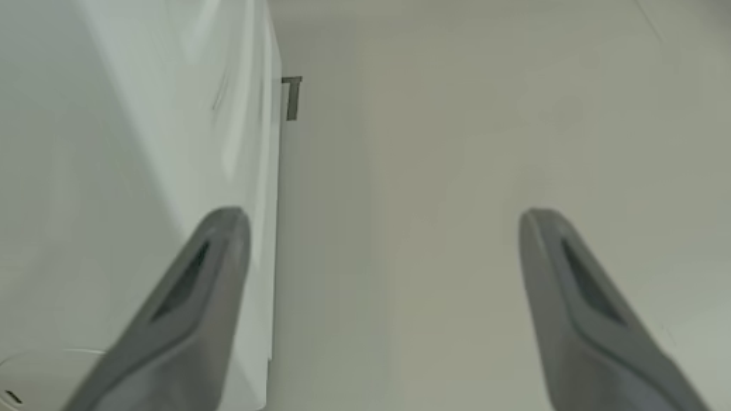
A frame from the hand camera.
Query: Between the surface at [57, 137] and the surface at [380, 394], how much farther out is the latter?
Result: about 21.8 cm
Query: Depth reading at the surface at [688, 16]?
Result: about 83.1 cm
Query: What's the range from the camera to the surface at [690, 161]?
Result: about 66.0 cm
